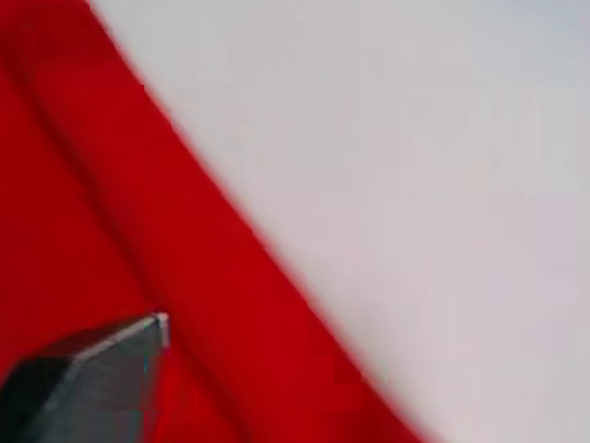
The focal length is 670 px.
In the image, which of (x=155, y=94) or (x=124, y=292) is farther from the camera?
(x=155, y=94)

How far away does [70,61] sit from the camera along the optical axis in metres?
0.223

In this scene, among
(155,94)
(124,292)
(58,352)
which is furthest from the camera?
(155,94)

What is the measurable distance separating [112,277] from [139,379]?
87mm

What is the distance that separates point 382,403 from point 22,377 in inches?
3.74

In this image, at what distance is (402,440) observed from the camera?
0.467 ft

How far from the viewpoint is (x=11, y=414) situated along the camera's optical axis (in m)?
0.066

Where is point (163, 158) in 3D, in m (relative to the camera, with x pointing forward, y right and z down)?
(0.200, -0.038, -0.018)

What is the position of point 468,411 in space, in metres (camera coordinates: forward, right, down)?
(0.155, 0.042, 0.046)

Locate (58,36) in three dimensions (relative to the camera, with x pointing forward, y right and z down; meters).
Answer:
(0.230, -0.077, -0.060)

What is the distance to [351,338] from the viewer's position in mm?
169

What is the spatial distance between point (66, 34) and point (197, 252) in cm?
10.1

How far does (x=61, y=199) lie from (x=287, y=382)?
0.084 metres

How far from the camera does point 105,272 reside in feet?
0.575

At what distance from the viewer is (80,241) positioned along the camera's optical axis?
0.181 meters

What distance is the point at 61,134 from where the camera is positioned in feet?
0.667

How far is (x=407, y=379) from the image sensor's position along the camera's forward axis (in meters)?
0.161

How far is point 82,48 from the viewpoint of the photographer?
22.8 centimetres

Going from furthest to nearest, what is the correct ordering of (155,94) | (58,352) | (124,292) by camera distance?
1. (155,94)
2. (124,292)
3. (58,352)

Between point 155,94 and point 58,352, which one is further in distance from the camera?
point 155,94

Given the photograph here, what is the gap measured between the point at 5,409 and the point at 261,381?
0.296ft

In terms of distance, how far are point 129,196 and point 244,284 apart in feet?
0.142

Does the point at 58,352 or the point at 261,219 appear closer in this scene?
the point at 58,352
